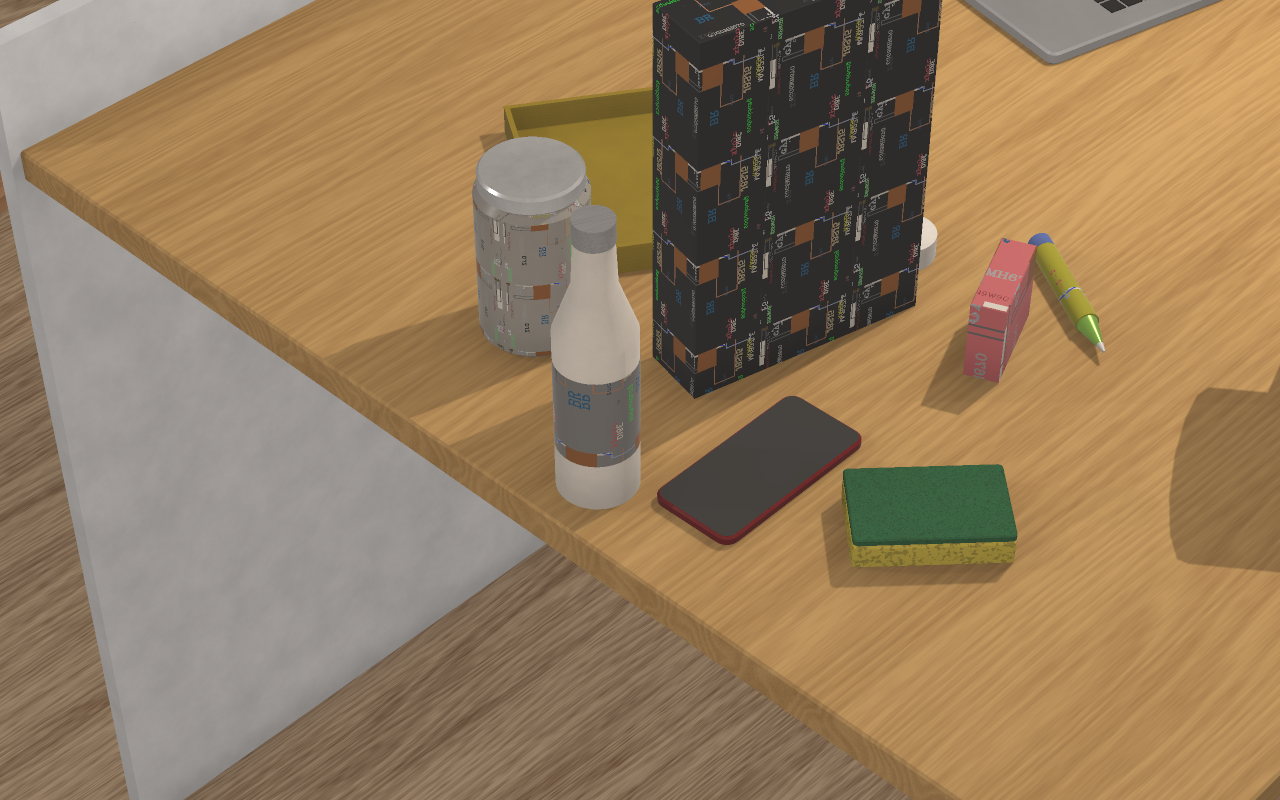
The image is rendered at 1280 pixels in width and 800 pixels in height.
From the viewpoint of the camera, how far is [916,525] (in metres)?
1.744

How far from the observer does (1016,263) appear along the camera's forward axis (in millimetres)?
1892

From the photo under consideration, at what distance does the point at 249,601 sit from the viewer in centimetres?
262.4

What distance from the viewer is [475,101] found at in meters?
2.167

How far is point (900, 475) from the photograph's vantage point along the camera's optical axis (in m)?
1.781

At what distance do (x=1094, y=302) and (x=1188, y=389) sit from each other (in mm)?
115

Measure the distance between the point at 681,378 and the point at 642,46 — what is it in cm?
44.8

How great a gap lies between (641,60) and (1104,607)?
2.366 feet

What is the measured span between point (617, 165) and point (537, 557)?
0.957 metres

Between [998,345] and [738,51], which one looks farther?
[998,345]

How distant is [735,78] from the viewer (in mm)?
1714

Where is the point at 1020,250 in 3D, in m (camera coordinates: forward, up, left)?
(1.904, 0.110, -0.281)

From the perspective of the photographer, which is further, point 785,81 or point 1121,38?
point 1121,38

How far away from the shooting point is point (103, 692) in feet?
9.233

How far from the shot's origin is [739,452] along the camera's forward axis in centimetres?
182.7

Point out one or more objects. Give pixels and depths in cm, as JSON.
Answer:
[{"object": "marker", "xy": [1067, 289], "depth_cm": 194.8}, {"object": "box", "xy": [784, 176], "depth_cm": 179.6}]

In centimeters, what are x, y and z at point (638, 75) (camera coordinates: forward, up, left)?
(219.5, 27.6, 0.1)

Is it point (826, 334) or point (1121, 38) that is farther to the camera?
point (1121, 38)
